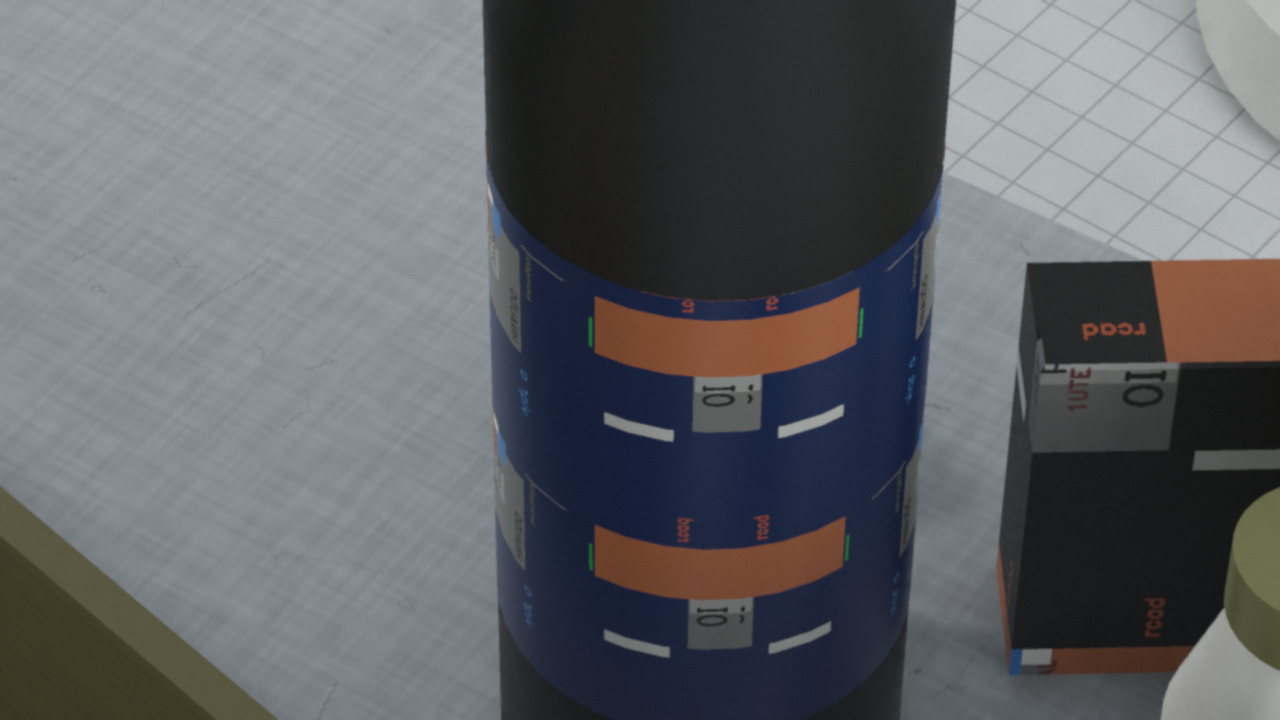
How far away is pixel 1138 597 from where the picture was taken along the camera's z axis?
0.815m

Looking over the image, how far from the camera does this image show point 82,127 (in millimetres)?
937

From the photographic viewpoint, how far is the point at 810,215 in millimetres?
681

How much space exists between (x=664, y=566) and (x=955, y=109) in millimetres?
234

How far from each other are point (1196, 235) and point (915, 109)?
0.810 ft

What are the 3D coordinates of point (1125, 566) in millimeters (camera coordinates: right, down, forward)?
(91, 39, 809)

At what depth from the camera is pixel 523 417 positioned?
28.96 inches

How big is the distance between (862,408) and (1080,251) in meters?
0.201

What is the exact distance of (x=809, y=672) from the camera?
2.506 feet

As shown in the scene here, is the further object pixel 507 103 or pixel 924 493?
pixel 924 493

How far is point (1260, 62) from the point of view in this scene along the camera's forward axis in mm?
925

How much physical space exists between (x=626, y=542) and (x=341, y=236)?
0.643ft

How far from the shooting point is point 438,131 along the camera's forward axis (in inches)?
36.87

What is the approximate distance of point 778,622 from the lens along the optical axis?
750 mm

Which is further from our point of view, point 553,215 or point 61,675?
point 61,675

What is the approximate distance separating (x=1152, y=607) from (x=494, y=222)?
6.80 inches

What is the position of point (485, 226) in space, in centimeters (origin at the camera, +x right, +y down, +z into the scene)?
(-3.3, -2.8, 91.6)

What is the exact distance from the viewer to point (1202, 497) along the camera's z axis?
796 mm

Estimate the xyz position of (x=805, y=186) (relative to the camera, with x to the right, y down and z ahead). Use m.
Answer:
(0.026, -0.027, 0.676)

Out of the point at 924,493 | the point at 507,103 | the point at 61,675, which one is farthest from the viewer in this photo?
the point at 924,493

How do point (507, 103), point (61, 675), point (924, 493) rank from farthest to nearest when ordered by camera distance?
1. point (924, 493)
2. point (61, 675)
3. point (507, 103)
